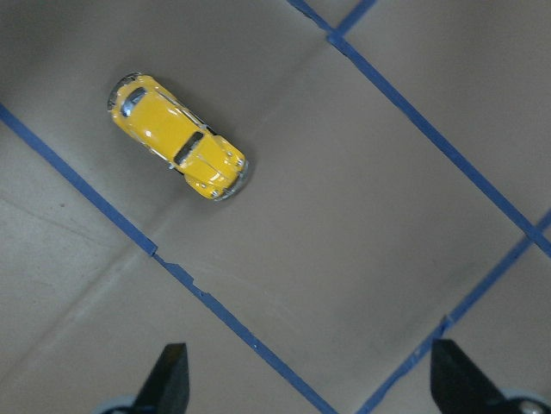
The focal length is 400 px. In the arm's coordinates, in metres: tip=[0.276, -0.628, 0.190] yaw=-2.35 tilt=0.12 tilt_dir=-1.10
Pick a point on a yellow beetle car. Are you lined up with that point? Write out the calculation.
Yellow beetle car: at (146, 111)
Spot straight below the gripper: (283, 274)
Offset right in the picture ~ -0.103 m
Offset up in the picture ~ 0.134 m
Picture right, in the arm's axes = (cos(yaw), sin(yaw)) = (cos(-2.35), sin(-2.35)) = (-0.703, -0.711)
Picture up, in the arm's axes = (-sin(yaw), cos(yaw)) = (0.711, -0.703)
Move = offset right * picture right + offset up * picture up = -0.103 * (-0.703, -0.711) + 0.134 * (0.711, -0.703) = (0.168, -0.021) m
New position = tip + move = (0.276, -0.628) + (0.168, -0.021) = (0.444, -0.649) m
Length of the move = sqrt(0.168**2 + (-0.021)**2) = 0.169 m
Lined up (within 0.02 m)? 0.169 >= 0.02, so no
